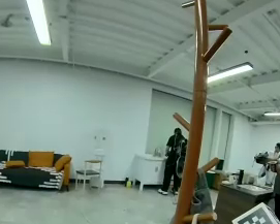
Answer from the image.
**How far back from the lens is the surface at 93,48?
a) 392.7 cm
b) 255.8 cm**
a

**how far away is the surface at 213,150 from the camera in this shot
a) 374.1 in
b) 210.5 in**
b

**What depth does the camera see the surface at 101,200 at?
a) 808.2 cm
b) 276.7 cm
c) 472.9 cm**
b

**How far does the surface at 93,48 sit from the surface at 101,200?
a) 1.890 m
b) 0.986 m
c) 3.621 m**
c

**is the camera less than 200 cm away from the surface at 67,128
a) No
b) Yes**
a

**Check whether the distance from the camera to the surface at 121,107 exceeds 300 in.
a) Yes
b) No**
b

